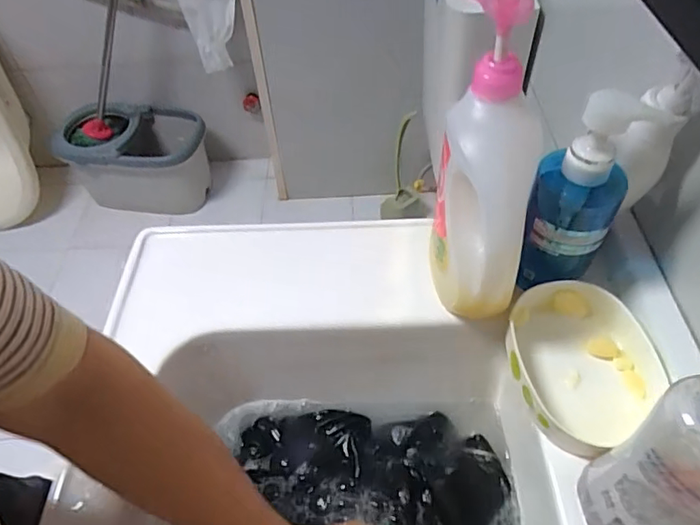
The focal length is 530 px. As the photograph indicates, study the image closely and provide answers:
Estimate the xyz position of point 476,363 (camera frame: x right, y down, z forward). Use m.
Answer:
(0.116, 0.093, 0.485)

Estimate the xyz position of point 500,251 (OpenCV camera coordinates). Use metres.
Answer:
(0.127, -0.009, 0.442)

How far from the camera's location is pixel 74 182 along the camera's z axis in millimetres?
1908

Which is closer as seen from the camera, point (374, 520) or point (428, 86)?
point (374, 520)

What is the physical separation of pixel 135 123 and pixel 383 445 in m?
1.650

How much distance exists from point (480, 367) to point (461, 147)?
8.24 inches

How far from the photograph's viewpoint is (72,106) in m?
1.757

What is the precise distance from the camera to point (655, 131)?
15.00 inches

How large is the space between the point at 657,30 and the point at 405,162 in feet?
3.736

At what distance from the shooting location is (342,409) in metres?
0.528

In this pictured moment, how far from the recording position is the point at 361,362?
501mm

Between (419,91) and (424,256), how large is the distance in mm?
1014

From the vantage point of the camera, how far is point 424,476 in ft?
1.575

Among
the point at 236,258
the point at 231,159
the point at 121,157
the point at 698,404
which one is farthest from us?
the point at 231,159

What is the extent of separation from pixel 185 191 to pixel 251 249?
1.314 meters

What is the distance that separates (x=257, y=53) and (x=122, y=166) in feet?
1.813

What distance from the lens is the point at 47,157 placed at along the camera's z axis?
1869mm

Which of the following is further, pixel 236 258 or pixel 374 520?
pixel 236 258

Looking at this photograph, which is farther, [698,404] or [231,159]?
[231,159]

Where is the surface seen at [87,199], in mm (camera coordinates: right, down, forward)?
(-942, -225, 1897)

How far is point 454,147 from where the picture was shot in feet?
1.297

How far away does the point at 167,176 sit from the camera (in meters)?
1.719

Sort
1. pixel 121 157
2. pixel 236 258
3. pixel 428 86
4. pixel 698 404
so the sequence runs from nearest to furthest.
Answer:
pixel 698 404
pixel 236 258
pixel 428 86
pixel 121 157
